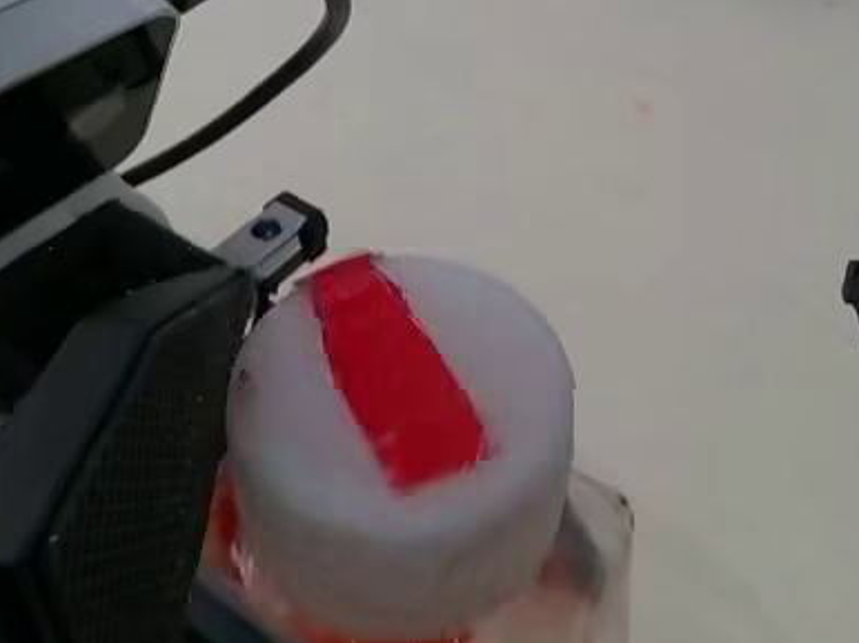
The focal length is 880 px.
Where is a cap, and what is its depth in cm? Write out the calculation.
Location: (397, 437)
Edge pixels: (401, 256), (401, 637)
Size in the image = 637 - 256 = 381 px
Physical size ≈ 4.6 cm
Depth = focal length * physical size / size in the image = 880 * 4.6 / 381 = 10.6 cm
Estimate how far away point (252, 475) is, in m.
0.096
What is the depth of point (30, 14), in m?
0.103
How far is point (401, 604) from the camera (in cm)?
9.5
